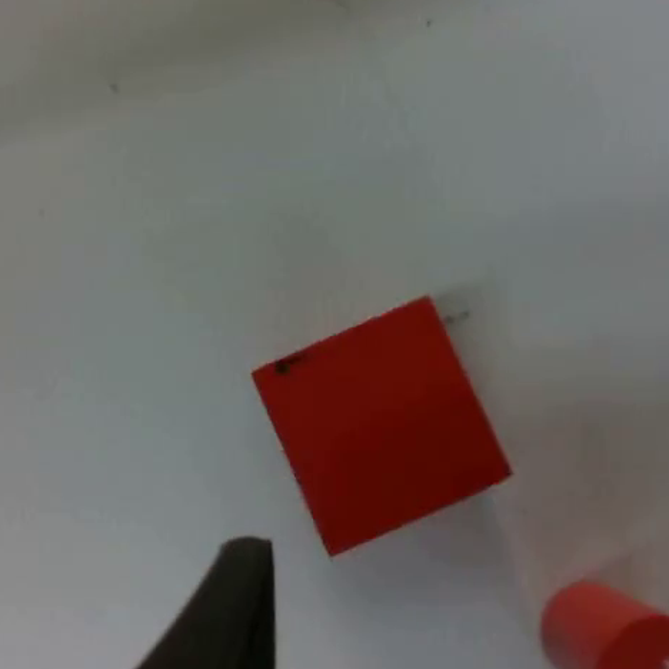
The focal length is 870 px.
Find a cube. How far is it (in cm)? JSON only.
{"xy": [380, 426], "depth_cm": 21.2}
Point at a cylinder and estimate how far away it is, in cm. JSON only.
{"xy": [628, 638], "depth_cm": 19.6}
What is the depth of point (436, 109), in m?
0.278
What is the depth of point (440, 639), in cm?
25.4
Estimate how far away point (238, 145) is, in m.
0.276
